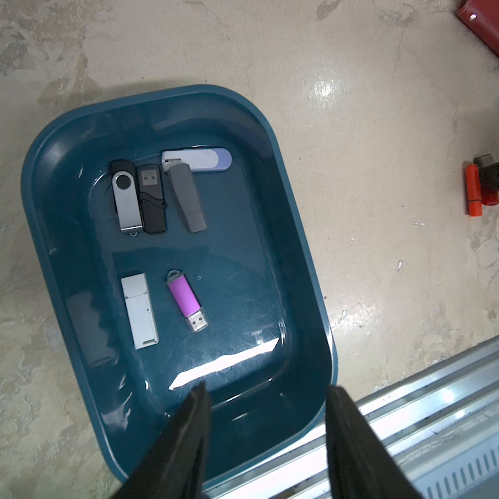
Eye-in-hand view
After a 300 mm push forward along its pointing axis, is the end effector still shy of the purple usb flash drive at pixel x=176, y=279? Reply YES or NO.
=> NO
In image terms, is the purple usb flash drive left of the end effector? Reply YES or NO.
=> YES
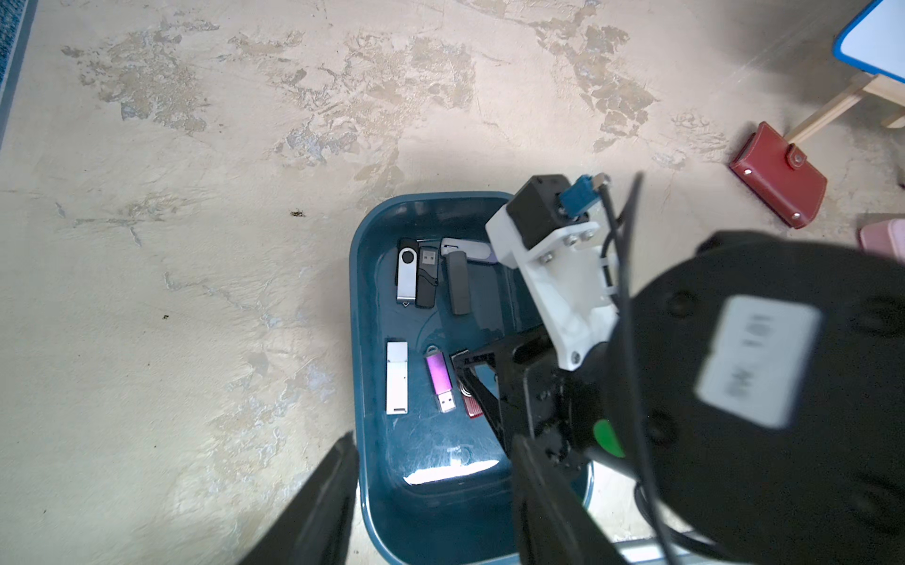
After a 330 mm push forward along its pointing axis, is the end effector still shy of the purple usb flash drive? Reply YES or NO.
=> NO
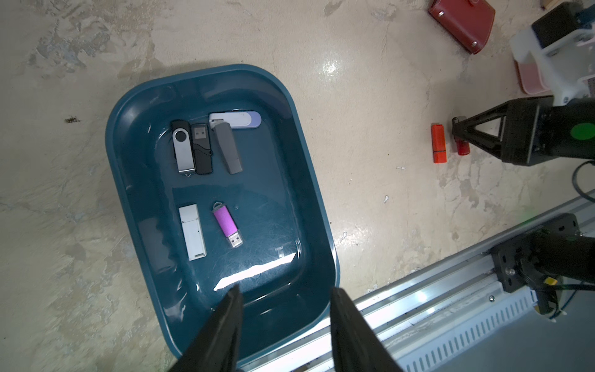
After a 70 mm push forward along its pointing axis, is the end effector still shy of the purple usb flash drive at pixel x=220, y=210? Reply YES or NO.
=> YES
